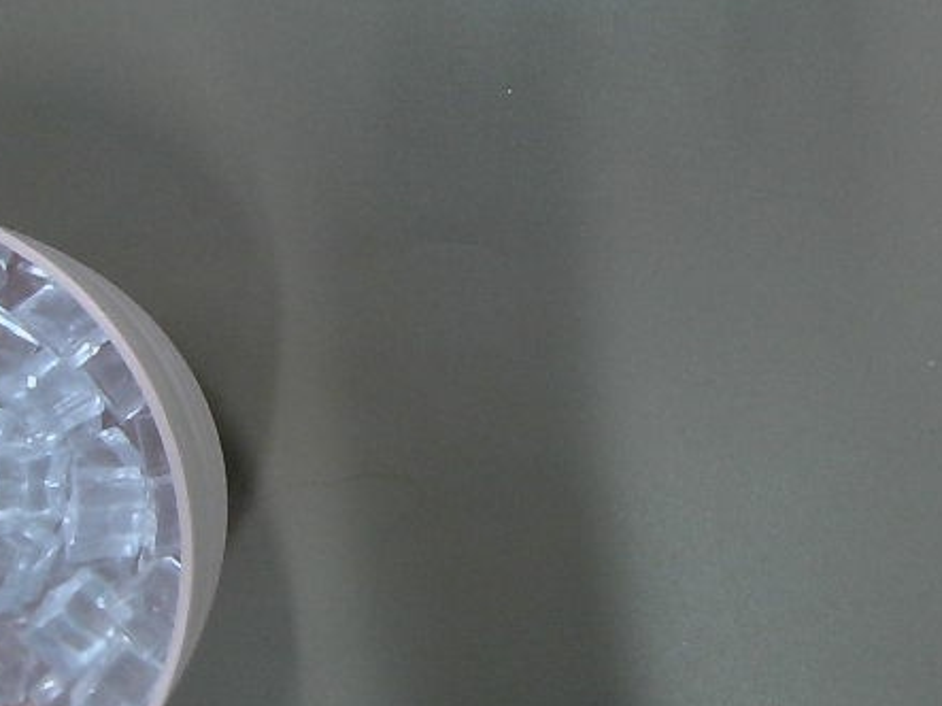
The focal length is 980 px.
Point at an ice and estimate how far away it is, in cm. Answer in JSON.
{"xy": [60, 324], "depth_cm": 30.2}
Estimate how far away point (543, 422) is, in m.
0.359
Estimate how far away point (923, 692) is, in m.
0.344
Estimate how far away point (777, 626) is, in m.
0.350
